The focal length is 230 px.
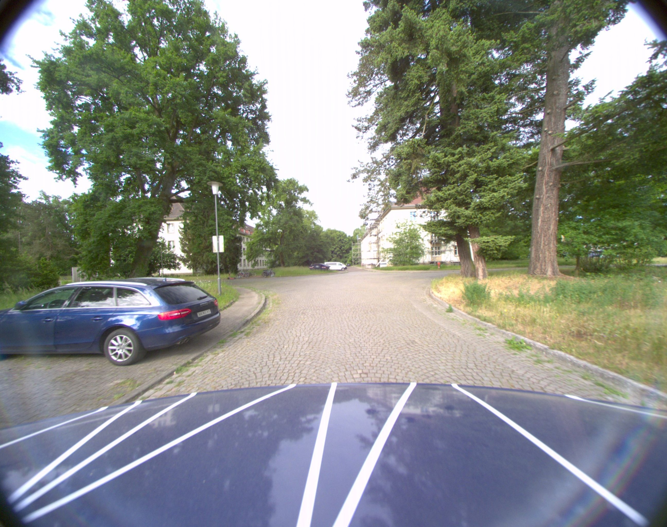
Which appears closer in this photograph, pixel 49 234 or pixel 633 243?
pixel 633 243

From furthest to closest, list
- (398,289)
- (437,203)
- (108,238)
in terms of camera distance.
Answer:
(108,238)
(398,289)
(437,203)

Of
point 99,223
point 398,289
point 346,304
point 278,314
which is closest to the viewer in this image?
point 278,314

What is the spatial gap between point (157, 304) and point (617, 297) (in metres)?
10.5

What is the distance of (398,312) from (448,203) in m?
6.44

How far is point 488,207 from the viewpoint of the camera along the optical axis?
955 cm

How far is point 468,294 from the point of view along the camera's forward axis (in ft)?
23.3

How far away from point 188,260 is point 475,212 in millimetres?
41215

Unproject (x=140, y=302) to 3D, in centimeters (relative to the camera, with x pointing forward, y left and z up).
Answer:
(413, 342, -64)

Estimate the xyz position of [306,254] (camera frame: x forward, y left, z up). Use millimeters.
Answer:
(67022, 8162, 3286)

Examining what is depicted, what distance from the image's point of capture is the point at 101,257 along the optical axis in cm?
1930

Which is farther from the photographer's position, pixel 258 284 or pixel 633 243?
pixel 258 284

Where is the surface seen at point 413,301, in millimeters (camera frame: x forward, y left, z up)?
(10107, -3405, -1515)

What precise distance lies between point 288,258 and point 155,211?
3792 cm

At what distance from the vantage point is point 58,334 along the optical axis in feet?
12.9

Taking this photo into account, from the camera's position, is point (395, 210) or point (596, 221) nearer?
point (596, 221)

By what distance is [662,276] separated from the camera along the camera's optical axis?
10.9 m

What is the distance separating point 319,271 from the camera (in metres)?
38.0

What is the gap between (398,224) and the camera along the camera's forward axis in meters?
40.0

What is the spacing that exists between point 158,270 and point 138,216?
28.7m

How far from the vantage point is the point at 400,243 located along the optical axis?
41224 mm

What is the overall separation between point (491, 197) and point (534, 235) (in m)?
2.97

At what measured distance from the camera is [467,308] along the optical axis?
22.6ft
